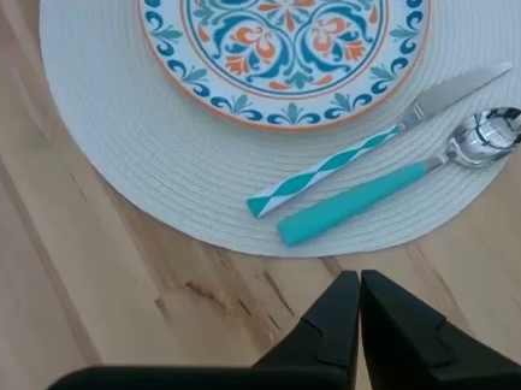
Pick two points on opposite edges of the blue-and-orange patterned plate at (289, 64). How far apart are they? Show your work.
Actual size ~ 17.1 cm
Opposite edges: (161, 65), (413, 65)
Size in the image = 413 - 161 = 252 px
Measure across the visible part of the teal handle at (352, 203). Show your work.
Actual size ~ 11.1 cm
Opposite edges: (281, 235), (427, 170)
Size in the image = sqrt((427 - 281)**2 + (235 - 170)**2) = 160 px
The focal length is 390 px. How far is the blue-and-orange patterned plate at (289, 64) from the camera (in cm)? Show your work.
Depth = focal length * actual size / size in the image = 390 * 17.1 / 252 = 26.5 cm
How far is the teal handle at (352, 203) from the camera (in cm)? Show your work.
Depth = focal length * actual size / size in the image = 390 * 11.1 / 160 = 27.1 cm
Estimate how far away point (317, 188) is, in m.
0.27
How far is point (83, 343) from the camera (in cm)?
24.2
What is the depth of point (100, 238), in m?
0.25
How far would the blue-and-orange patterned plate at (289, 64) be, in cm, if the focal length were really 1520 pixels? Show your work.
Depth = focal length * actual size / size in the image = 1520 * 17.1 / 252 = 103.1 cm
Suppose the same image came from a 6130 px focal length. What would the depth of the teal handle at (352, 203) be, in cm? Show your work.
Depth = focal length * actual size / size in the image = 6130 * 11.1 / 160 = 425.3 cm
